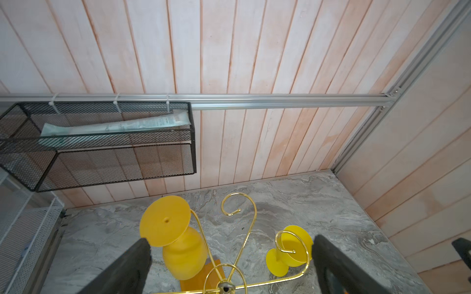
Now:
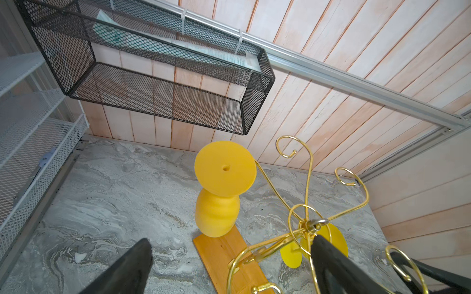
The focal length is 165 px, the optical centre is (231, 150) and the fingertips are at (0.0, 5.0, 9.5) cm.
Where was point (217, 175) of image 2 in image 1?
[161, 228]
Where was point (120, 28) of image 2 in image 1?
[60, 136]
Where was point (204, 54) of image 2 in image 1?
[131, 130]
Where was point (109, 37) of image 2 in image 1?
[53, 143]
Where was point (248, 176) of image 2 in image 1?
[184, 222]
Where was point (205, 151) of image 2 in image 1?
[150, 209]
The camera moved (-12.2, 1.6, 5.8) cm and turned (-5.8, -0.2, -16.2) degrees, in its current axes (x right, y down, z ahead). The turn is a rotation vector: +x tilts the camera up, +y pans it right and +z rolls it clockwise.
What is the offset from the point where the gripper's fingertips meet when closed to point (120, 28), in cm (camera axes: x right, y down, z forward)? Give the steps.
In image 1: (60, 136)
Lens distortion: small
With the camera's turn undone = (60, 136) rotated by (5.8, 0.2, 16.2) degrees = (70, 71)
Disparity in x = 70 - 120 = -50 px
Pixels from centre = 70 - 231 = -161 px
Depth = (focal length × move right - pixels from centre × move ahead) / disparity = (165 × (-12.2) - (-161) × 5.8) / (-50) = (-2013 - (-933.8)) / (-50) = -1079.2 / (-50) = 21.6 cm
Right of the camera ≈ -14.5 cm
Down from the camera ≈ -15.0 cm
Offset = (right, down, depth) - fingertips = (-14.5, -15.0, 21.6) - (0.0, 5.0, 9.5) = (-14.5, -20.0, 12.1) cm
Is that point where the fingertips would close? no
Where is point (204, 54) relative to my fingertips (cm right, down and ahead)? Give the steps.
In image 1: (131, 130)
Lens distortion: small
With the camera's turn undone = (131, 130) rotated by (5.8, 0.2, 16.2) degrees = (141, 85)
Disparity in x = 141 - 204 = -63 px
Pixels from centre = 141 - 231 = -90 px
Depth = (focal length × move right - pixels from centre × move ahead) / disparity = (165 × (-12.2) - (-90) × 5.8) / (-63) = (-2013 - (-522)) / (-63) = -1491 / (-63) = 23.7 cm
Right of the camera ≈ -3.9 cm
Down from the camera ≈ -13.0 cm
Offset = (right, down, depth) - fingertips = (-3.9, -13.0, 23.7) - (0.0, 5.0, 9.5) = (-3.9, -18.0, 14.2) cm
Is that point where the fingertips would close? no
